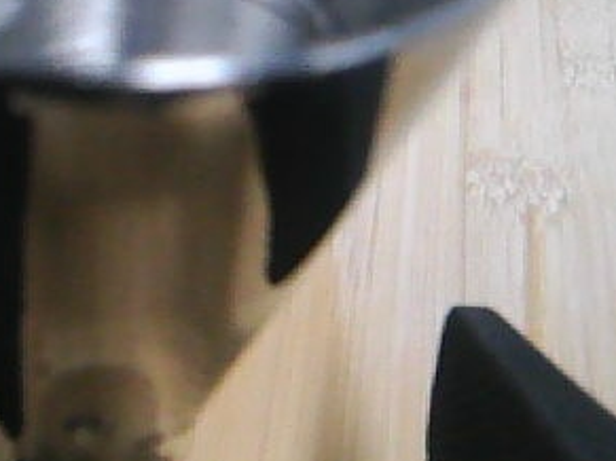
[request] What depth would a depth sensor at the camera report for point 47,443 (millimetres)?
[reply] 81 mm
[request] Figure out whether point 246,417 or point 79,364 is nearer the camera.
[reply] Point 79,364
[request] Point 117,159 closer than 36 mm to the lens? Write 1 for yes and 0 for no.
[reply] 0
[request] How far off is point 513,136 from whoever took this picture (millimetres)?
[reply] 219 mm
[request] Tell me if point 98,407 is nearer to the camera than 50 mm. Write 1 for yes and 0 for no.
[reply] 0
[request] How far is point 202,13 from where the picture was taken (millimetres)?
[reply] 88 mm
